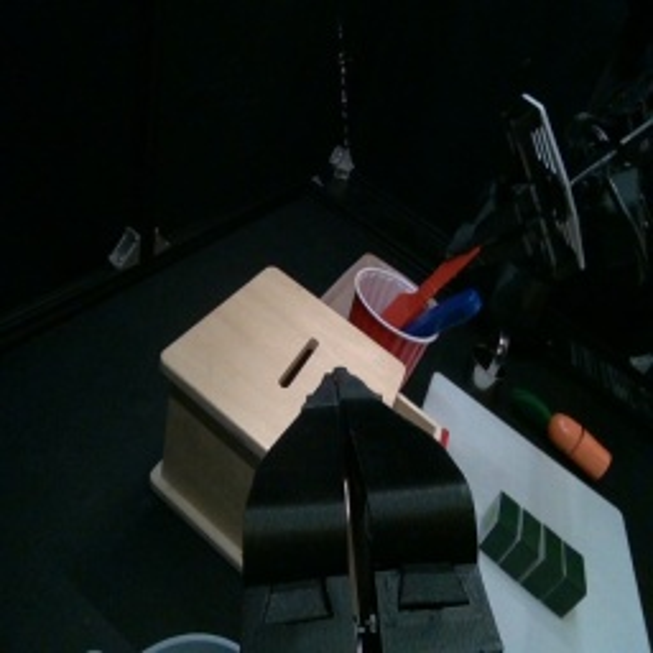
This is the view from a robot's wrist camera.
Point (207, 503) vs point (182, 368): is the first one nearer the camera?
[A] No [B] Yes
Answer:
A
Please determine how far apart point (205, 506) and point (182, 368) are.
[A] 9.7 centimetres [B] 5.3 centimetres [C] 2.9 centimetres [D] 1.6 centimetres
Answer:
A
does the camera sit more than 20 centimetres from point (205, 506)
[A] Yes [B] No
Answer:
A
